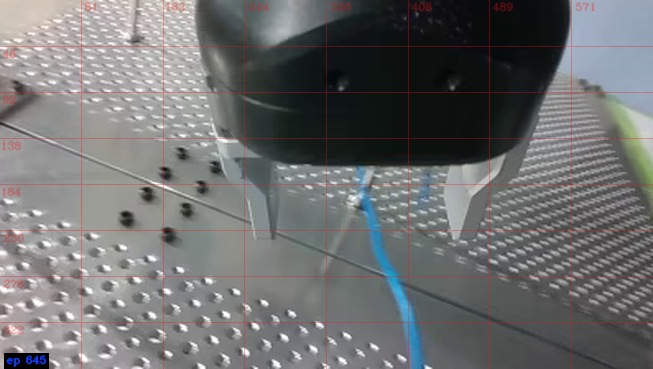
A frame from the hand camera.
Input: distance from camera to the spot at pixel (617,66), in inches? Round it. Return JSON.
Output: {"result_in": 38}
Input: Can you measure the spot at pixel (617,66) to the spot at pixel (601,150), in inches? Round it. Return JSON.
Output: {"result_in": 13}
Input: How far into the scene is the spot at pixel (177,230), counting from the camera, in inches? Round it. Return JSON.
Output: {"result_in": 14}
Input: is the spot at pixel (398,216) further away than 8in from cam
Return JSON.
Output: {"result": true}
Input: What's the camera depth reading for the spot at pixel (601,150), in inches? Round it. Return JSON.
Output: {"result_in": 29}
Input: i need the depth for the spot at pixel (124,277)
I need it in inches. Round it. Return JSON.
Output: {"result_in": 13}
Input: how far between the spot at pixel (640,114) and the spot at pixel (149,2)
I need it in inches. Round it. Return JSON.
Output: {"result_in": 35}
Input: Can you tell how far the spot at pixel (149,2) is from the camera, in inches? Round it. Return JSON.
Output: {"result_in": 25}
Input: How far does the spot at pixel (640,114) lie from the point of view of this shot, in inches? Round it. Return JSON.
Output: {"result_in": 38}
